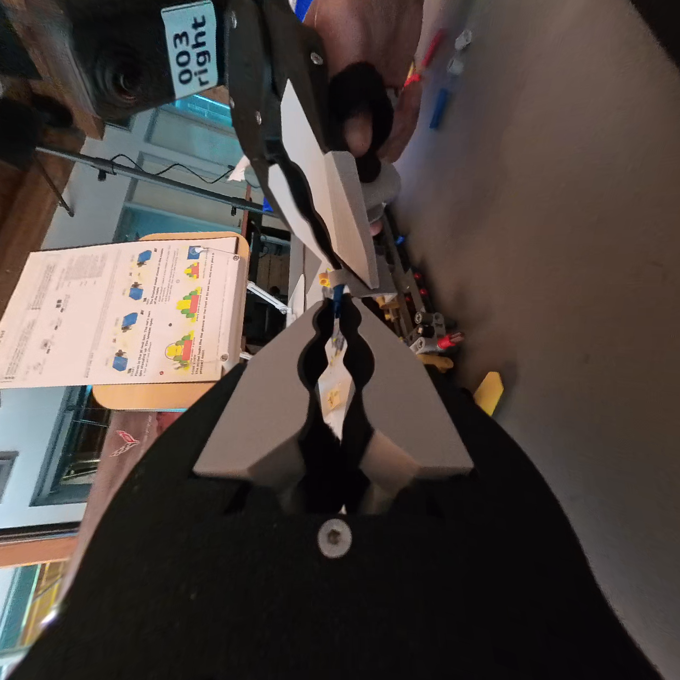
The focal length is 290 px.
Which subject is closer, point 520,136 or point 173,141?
point 520,136

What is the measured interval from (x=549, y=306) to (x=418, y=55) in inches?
10.75

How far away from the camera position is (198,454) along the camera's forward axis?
0.068 meters

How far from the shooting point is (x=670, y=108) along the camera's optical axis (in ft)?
0.312

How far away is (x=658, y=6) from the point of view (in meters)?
0.089

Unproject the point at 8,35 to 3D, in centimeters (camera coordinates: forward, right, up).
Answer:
(56.1, -65.2, 59.8)

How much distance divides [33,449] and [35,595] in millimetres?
1352

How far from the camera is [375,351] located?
101 millimetres

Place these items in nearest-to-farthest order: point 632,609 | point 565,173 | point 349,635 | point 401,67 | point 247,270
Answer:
point 349,635, point 632,609, point 565,173, point 401,67, point 247,270

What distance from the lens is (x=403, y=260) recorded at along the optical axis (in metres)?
0.228

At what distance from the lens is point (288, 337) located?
0.351ft

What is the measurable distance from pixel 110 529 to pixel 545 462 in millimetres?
146

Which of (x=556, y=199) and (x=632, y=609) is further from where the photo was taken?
(x=556, y=199)

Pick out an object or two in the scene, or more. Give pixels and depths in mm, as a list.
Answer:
- blue pin (338,294): 140 mm

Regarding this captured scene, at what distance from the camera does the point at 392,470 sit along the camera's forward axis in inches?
2.65

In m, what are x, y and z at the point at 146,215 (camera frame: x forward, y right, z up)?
(4.222, -2.859, 1.848)

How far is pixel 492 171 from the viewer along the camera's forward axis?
0.162 m

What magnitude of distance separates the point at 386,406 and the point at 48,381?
0.644m
